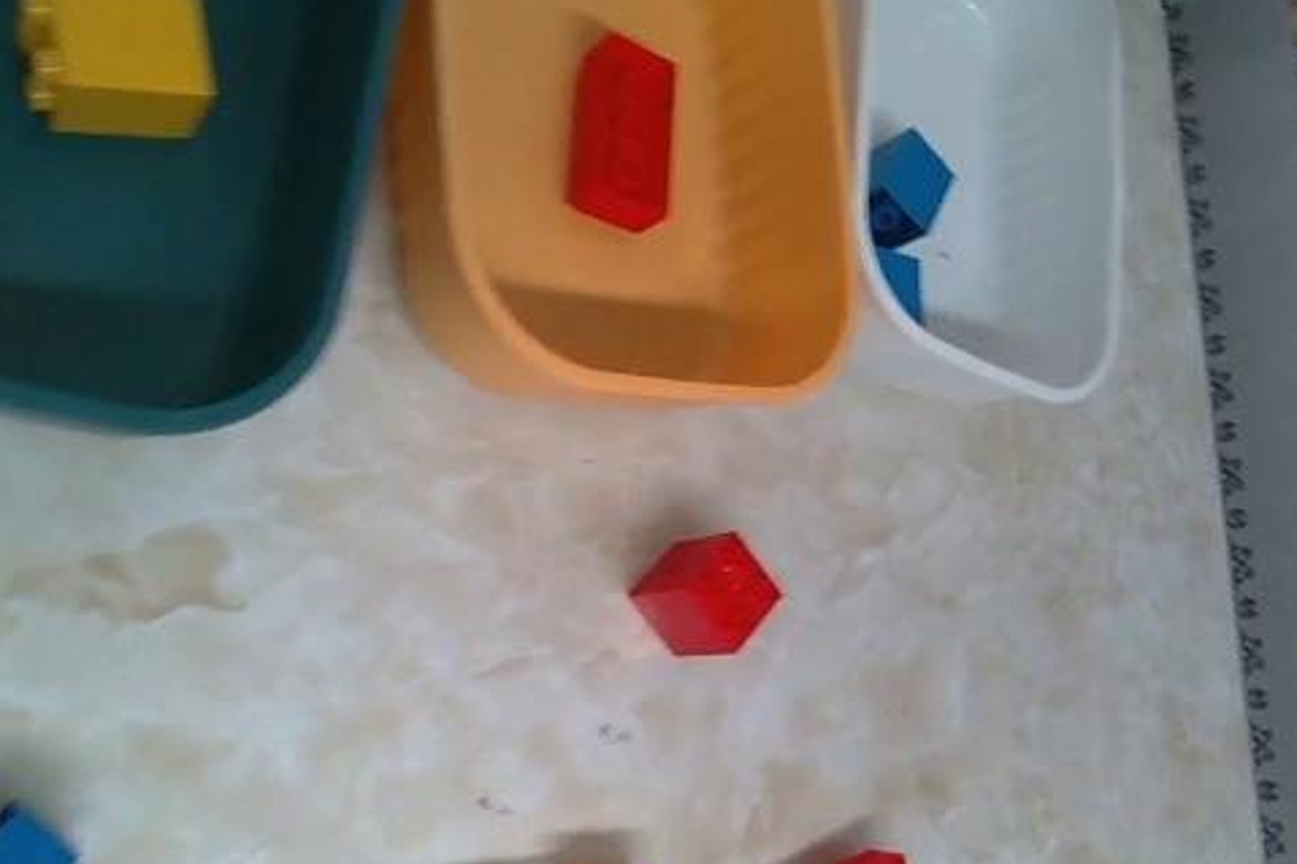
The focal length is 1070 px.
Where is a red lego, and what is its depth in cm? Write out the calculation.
Pixel: (621, 131)
Edges: (616, 225), (629, 38)
Span in pixels = √((629 − 616)² + (225 − 38)²) = 187 px
Actual span ≈ 6.8 cm
Depth = focal length × actual span / span in pixels = 1070 × 6.8 / 187 = 38.9 cm
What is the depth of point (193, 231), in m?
0.322
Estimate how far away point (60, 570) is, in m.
0.298
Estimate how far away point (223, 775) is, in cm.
31.5
